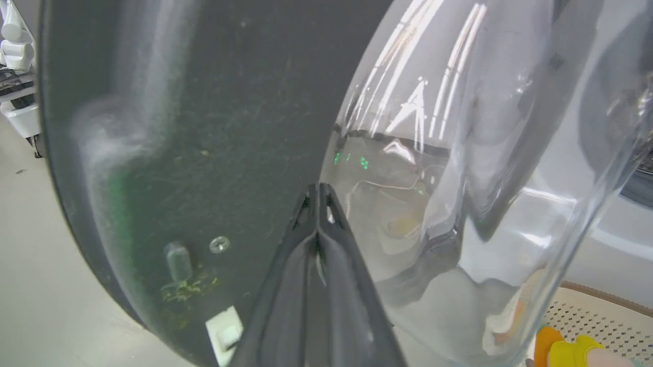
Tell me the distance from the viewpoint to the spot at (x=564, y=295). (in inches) Approximately 16.3 inches.
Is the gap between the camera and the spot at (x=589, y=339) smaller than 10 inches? no
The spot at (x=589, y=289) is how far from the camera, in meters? Close to 0.406 meters.
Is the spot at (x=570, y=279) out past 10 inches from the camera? yes
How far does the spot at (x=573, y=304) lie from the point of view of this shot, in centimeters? Roughly 41.9 centimeters from the viewpoint.
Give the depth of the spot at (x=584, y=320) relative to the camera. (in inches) About 16.7 inches from the camera.
